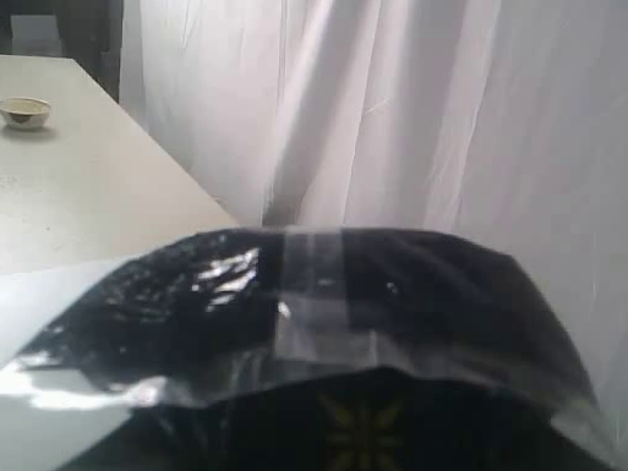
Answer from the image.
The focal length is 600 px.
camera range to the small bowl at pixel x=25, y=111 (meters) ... 1.544
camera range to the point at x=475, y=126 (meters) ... 0.783
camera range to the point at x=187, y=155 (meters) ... 1.654
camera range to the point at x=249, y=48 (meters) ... 1.215
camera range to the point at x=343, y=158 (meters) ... 1.033
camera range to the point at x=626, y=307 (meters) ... 0.661
